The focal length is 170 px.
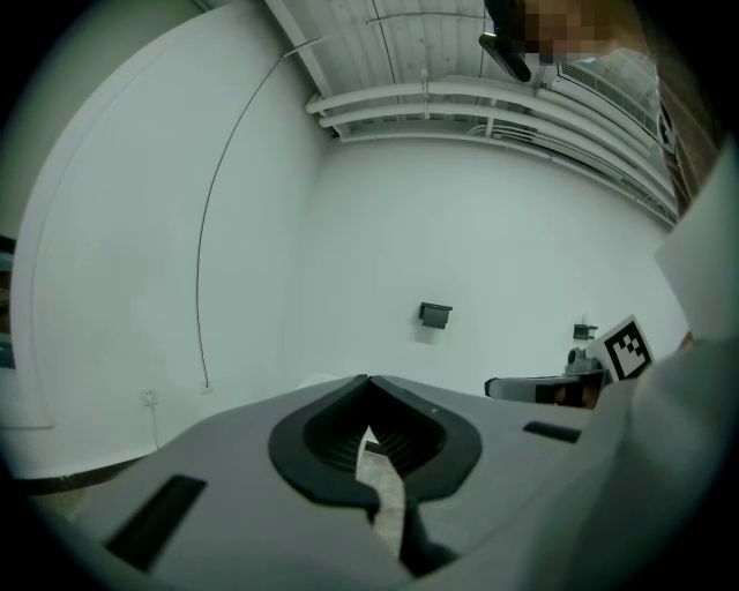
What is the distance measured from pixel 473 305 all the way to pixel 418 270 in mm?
422

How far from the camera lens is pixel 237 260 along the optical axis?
894mm

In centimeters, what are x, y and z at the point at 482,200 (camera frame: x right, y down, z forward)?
(84.0, -68.0, 107.3)

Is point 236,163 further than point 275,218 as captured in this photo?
No

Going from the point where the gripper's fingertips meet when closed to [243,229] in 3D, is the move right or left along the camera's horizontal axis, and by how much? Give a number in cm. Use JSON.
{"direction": "left", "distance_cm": 77.8}

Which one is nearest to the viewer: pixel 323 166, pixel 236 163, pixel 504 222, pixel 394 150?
pixel 236 163

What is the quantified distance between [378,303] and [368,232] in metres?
0.533

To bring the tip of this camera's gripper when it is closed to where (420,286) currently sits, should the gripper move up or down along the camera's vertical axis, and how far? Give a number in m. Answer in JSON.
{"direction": "up", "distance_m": 0.084}

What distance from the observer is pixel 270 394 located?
4.079ft

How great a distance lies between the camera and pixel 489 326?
953mm

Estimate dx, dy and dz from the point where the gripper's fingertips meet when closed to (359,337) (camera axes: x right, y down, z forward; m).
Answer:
(-0.071, 0.261, 1.050)

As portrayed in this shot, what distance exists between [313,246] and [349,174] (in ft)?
2.459

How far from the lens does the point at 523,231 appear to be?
0.960m

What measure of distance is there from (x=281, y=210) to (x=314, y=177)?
1.928 ft

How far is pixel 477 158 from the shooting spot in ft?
3.688

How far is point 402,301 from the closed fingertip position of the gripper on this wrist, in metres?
1.034

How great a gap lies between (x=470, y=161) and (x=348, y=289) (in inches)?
58.32

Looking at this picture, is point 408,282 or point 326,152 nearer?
point 408,282

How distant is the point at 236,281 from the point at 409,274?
110.1 cm

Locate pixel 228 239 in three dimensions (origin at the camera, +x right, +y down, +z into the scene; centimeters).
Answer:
(-80.3, -29.8, 81.2)

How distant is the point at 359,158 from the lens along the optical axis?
142.0 centimetres

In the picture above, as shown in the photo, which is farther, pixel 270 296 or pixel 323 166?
pixel 323 166

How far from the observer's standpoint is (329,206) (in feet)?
4.615

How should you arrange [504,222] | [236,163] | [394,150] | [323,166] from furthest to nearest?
1. [323,166]
2. [394,150]
3. [504,222]
4. [236,163]

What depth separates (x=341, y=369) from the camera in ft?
3.798

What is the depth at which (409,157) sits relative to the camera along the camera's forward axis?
1.286 meters

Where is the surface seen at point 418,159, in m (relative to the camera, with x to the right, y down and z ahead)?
(0.427, -1.137, 1.259)
